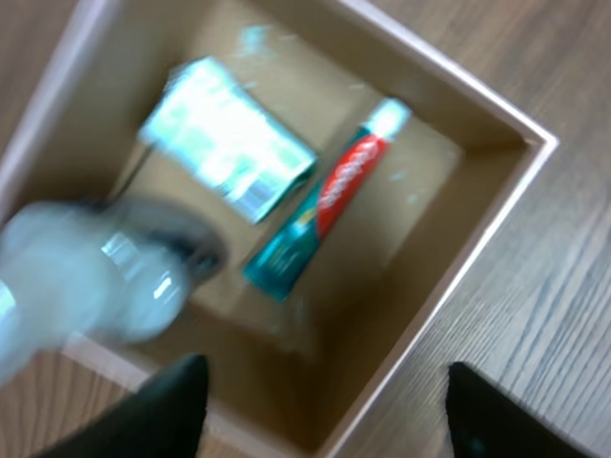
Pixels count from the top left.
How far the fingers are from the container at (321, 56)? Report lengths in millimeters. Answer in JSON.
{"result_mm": 216}

